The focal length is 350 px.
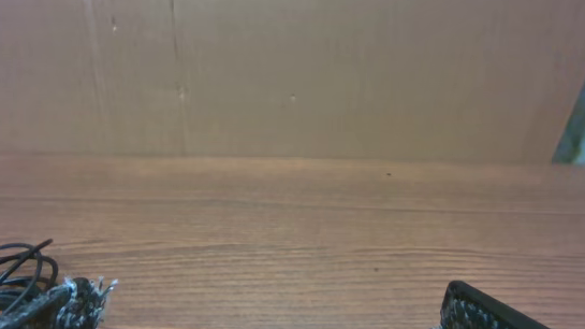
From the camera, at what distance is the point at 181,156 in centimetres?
63.7

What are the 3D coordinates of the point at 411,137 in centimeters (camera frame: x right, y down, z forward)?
(21.2, -4.9, 63.5)

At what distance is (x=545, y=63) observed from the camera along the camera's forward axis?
585 mm

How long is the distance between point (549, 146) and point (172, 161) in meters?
0.677

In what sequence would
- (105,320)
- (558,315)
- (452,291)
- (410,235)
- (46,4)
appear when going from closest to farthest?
(452,291) < (105,320) < (558,315) < (410,235) < (46,4)

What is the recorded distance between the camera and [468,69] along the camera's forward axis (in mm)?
588

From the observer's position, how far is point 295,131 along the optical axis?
62.7 cm

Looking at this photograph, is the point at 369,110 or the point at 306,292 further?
the point at 369,110

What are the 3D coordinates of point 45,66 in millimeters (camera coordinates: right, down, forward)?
(-423, -168, 572)

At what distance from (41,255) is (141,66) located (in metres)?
0.346

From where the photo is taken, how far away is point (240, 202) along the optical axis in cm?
49.4

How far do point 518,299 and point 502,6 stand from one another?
0.434 m

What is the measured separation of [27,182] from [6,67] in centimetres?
21.4

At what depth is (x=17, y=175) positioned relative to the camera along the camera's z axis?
542 millimetres

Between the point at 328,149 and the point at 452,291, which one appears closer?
the point at 452,291

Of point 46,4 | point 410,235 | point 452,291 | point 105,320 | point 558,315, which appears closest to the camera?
point 452,291

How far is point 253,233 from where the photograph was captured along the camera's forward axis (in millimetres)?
428

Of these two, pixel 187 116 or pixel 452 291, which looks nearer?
pixel 452 291

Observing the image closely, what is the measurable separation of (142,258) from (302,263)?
178mm

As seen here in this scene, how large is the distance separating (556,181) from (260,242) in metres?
0.510

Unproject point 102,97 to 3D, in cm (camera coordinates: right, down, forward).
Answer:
(-33.4, -11.8, 59.5)

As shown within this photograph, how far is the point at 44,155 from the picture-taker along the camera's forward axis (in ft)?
2.038

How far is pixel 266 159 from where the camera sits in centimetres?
63.2
